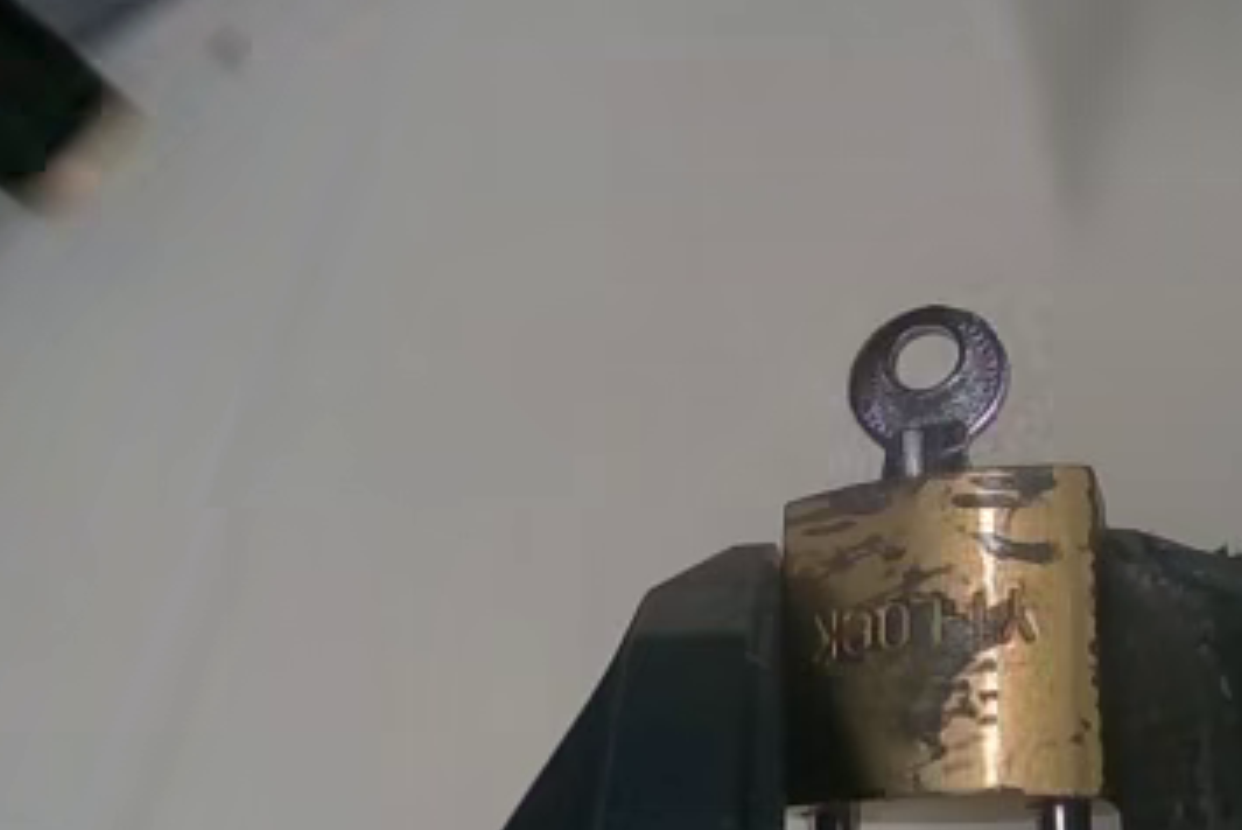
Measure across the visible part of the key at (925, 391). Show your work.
True size ≈ 1.2 cm
Edges: (858, 425), (1005, 351)
Size in pixels = √((1005 − 858)² + (425 − 351)²) = 165 px
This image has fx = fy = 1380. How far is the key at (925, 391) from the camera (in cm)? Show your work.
Distance = focal length × true size / size in pixels = 1380 × 1.2 / 165 = 10.0 cm
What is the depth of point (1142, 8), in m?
0.238
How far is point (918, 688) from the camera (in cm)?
9.0
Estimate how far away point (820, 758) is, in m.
0.092
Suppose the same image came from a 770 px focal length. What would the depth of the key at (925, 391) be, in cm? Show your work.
Distance = focal length × true size / size in pixels = 770 × 1.2 / 165 = 5.6 cm
